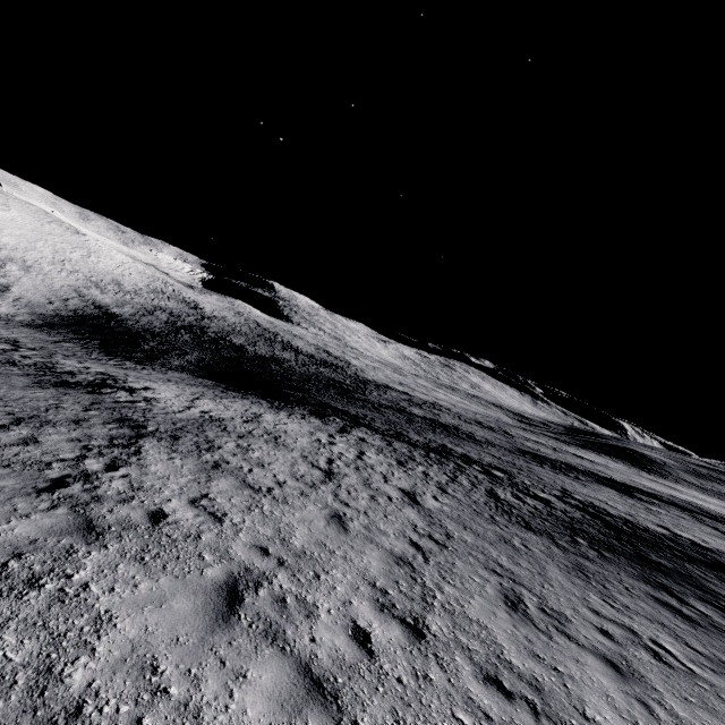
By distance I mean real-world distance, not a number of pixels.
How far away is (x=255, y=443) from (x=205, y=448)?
107 inches

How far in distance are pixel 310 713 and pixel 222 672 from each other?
1.02 meters

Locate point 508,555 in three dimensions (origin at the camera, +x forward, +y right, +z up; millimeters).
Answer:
(10258, 4119, -5465)

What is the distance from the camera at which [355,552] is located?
7645 millimetres

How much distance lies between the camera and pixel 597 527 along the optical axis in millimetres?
16031

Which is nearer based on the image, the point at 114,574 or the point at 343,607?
the point at 114,574

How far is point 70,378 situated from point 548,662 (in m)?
21.1

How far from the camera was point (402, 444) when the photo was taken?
25016mm

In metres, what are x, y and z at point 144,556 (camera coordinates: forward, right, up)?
(5.34, -3.21, -2.86)

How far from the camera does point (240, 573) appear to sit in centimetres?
566

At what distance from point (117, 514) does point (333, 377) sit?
60.7 meters

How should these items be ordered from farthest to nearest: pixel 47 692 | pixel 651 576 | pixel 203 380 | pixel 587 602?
pixel 203 380
pixel 651 576
pixel 587 602
pixel 47 692

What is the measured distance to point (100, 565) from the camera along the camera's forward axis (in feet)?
16.0

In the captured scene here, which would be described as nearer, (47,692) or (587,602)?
(47,692)

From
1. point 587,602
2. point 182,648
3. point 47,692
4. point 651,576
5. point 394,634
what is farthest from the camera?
point 651,576

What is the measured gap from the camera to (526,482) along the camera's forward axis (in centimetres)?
2252

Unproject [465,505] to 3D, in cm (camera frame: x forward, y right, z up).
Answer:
(1419, 401, -561)

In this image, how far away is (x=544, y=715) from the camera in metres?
4.77

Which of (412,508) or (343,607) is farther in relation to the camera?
(412,508)

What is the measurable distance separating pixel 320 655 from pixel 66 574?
332 cm

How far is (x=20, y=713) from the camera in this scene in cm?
292

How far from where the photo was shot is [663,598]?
33.7 ft

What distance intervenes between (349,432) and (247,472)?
46.5 feet
